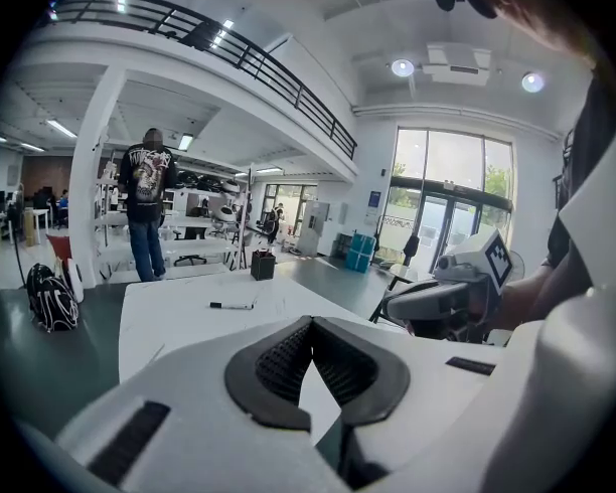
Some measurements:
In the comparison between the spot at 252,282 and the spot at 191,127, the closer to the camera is the spot at 252,282.
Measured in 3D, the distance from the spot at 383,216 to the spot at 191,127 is 536 cm.
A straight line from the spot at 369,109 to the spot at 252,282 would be 559 cm long.
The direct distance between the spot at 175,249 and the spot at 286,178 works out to 492 cm.
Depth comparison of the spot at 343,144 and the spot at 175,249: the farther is the spot at 343,144.
